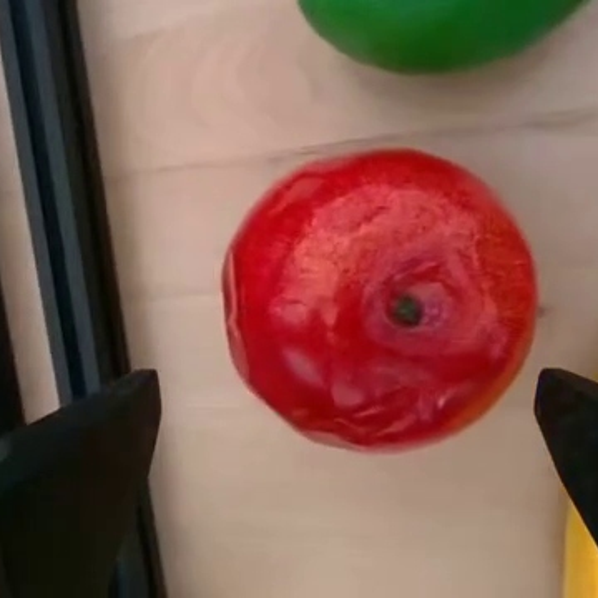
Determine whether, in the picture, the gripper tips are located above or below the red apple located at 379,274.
The gripper tips appear below the red apple located at 379,274 in the picture.
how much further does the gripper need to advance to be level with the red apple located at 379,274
0.8 cm in the pointing direction.
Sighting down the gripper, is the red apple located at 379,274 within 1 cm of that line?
No.
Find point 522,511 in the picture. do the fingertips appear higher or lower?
The fingertips are higher in the picture.
